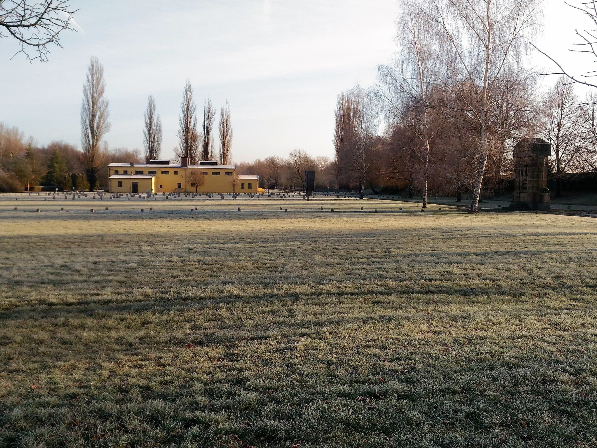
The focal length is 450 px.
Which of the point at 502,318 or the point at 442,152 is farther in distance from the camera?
the point at 442,152

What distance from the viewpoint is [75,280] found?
7.34m

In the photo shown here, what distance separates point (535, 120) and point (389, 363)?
21570 mm

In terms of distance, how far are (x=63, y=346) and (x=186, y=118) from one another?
68671 mm

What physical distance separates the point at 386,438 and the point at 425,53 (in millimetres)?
25837

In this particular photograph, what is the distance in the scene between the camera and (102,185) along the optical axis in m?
75.7

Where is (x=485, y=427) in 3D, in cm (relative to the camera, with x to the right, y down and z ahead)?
(117, 127, 283)

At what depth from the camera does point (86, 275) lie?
777 centimetres

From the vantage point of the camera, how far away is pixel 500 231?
14.6 metres

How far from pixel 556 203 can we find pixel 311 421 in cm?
3843

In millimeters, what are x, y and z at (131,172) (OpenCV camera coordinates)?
(-24519, -7616, 67147)

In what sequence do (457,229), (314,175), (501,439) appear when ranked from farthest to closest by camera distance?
(314,175)
(457,229)
(501,439)

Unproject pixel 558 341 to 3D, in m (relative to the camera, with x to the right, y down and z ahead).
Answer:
(2.57, 1.16, 4.47)

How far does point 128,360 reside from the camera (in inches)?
160

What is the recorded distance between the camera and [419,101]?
23.2 meters

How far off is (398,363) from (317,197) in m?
48.4

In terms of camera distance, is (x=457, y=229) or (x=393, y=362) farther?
(x=457, y=229)

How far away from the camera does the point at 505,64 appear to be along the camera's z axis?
2170 centimetres

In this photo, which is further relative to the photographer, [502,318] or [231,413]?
[502,318]

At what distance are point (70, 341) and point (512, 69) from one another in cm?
2309

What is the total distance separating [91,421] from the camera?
292cm

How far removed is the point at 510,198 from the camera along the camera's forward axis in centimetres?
4271

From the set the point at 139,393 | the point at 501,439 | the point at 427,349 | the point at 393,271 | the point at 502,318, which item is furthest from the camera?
the point at 393,271
